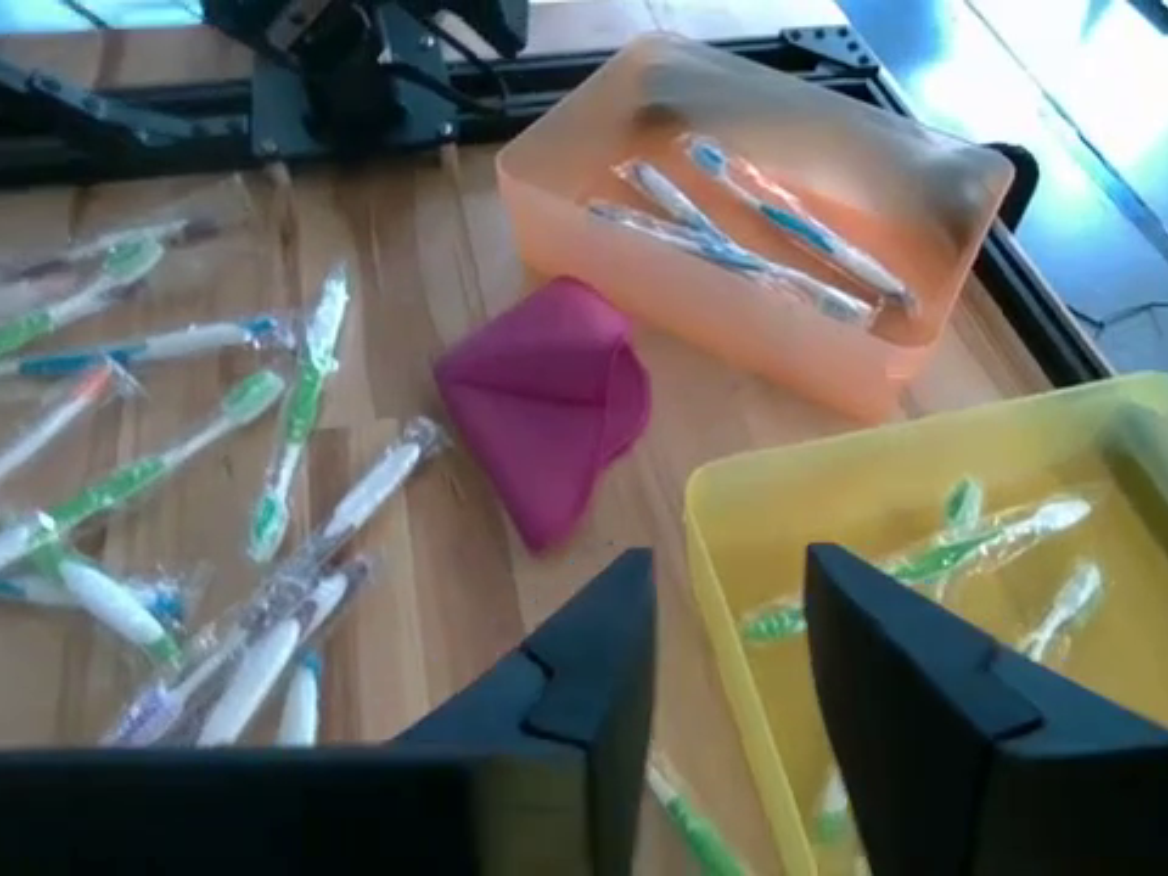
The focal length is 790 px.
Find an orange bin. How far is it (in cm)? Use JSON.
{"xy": [899, 183], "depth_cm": 51.6}
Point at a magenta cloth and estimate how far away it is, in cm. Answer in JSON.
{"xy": [541, 378], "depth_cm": 39.9}
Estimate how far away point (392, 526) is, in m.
0.367
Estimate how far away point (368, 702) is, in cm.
32.1
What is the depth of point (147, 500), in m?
0.364
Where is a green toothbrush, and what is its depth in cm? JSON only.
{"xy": [37, 531], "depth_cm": 33.4}
